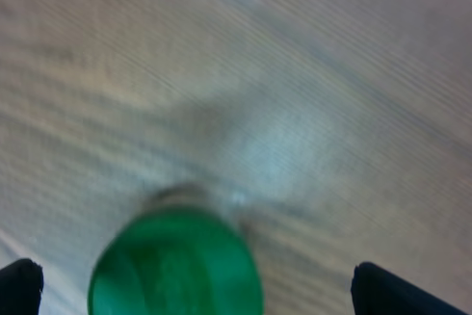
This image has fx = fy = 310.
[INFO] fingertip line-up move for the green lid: 10 millimetres left / 17 millimetres down
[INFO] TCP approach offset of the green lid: 12 millimetres
